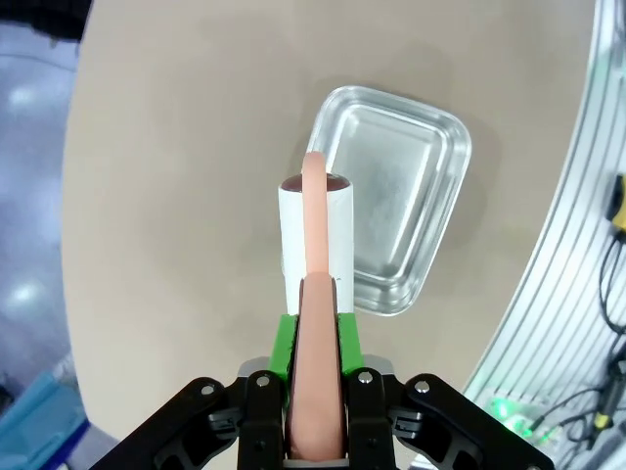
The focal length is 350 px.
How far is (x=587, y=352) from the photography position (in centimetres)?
48.0

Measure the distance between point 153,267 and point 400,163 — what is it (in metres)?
0.320

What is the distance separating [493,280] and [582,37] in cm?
28.5

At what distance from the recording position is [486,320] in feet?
1.162

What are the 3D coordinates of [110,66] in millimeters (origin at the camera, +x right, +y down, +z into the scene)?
(-253, -218, 357)

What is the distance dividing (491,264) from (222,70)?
1.135 ft

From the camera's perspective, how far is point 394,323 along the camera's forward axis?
377 millimetres

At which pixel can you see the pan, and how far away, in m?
[395, 206], 0.339 m

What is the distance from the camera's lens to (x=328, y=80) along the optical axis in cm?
31.9

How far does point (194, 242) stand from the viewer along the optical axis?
397 mm

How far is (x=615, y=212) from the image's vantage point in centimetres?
39.5

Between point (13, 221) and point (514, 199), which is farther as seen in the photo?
point (13, 221)

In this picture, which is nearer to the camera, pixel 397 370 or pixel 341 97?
pixel 341 97

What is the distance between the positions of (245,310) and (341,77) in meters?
0.278

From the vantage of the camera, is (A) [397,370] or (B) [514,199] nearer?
(B) [514,199]

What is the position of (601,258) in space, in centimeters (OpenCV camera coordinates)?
(46.4, 2.8, 43.6)

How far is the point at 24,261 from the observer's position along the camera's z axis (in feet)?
5.338

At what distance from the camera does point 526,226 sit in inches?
12.52
